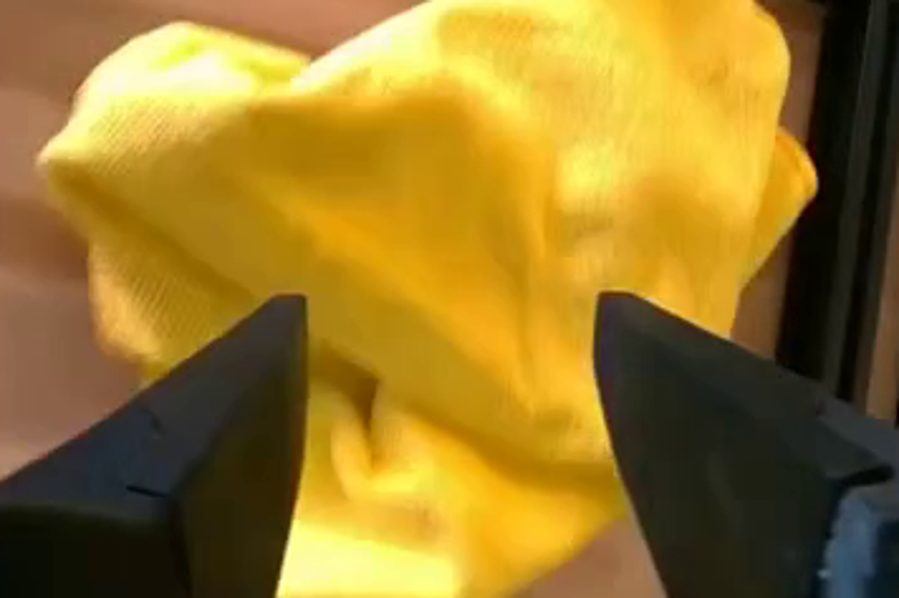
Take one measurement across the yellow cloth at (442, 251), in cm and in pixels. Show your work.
Physical size ~ 15.3 cm
Edge pixels: (398, 16), (507, 594)
Apparent size = sqrt((507 - 398)**2 + (594 - 16)**2) = 588 px
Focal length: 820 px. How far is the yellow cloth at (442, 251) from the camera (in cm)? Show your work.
Depth = focal length * physical size / apparent size = 820 * 15.3 / 588 = 21.3 cm
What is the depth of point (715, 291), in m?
0.244
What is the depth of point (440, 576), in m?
0.205
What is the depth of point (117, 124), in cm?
18.3
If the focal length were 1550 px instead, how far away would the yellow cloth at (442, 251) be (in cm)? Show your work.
Depth = focal length * physical size / apparent size = 1550 * 15.3 / 588 = 40.3 cm
